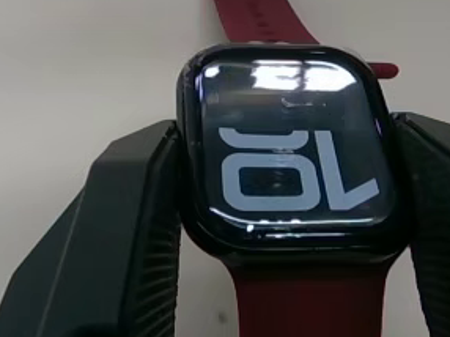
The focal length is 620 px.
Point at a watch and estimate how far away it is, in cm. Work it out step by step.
Location: (301, 203)
Endpoints: (182, 203), (407, 196)
Apparent span = sqrt((407 - 182)^2 + (203 - 196)^2) = 225 px
True span: about 3.2 cm
Distance from the camera = focal length * true span / apparent span = 620 * 3.2 / 225 = 8.8 cm
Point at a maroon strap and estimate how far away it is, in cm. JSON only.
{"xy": [252, 5], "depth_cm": 16.1}
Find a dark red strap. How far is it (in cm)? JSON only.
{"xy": [309, 329], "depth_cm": 8.2}
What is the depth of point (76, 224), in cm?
7.0
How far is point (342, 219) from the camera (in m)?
0.085
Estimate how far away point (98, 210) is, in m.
0.073
